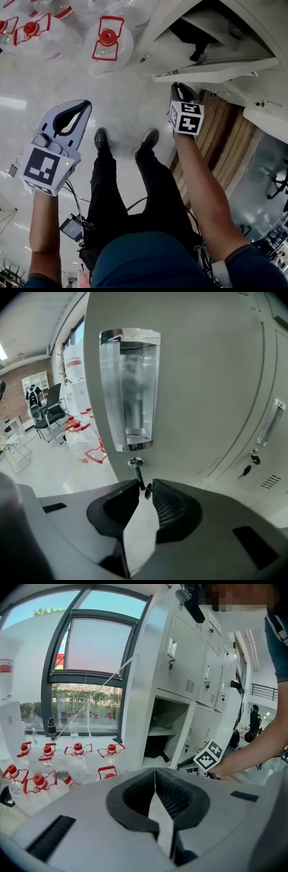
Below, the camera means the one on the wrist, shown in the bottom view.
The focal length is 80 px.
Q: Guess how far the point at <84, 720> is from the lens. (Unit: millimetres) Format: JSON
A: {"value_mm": 990}
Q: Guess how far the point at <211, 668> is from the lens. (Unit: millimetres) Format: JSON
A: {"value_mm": 429}
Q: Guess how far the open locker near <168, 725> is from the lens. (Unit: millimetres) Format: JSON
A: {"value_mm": 631}
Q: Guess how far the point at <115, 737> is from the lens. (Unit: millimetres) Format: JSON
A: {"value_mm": 1120}
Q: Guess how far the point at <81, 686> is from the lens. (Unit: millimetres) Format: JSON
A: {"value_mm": 837}
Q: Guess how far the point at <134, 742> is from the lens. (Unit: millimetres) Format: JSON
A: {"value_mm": 557}
